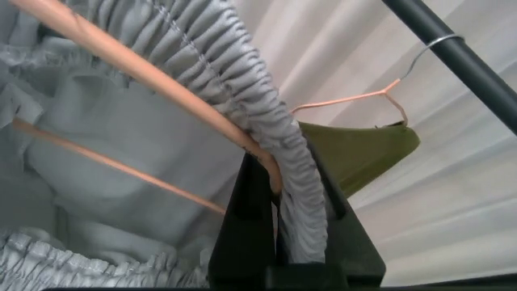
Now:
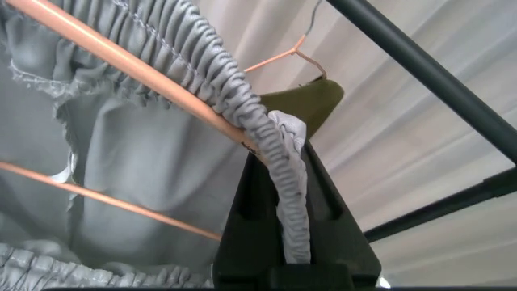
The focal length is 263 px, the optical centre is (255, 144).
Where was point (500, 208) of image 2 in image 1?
out of view
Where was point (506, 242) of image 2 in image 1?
out of view
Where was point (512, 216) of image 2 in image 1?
out of view
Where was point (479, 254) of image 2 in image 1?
out of view
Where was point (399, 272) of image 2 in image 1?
out of view
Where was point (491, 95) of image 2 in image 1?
out of view
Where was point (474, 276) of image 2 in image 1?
out of view
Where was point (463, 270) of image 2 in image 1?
out of view
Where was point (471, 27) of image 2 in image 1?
out of view
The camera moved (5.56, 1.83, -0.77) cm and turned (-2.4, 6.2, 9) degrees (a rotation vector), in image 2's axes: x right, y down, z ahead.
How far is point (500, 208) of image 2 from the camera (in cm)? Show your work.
Match in image 1: out of view, so can't triangulate
Depth by eye ≈ 94.6 cm
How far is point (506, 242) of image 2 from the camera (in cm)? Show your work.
Match in image 1: out of view, so can't triangulate
Depth by eye ≈ 100.1 cm
